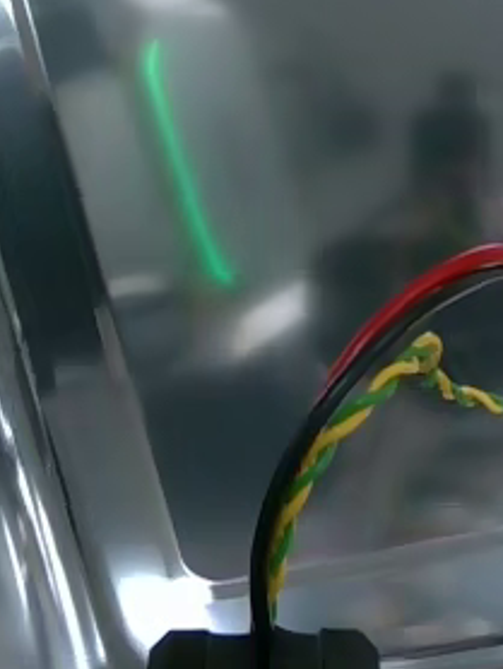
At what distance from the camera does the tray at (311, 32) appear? Approximately 227 mm.
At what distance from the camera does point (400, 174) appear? Approximately 230 mm.
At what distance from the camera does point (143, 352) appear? Approximately 252 mm.
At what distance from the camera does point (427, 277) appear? Approximately 214 mm.
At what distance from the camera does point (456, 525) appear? Approximately 246 mm.
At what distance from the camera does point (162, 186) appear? Approximately 243 mm.
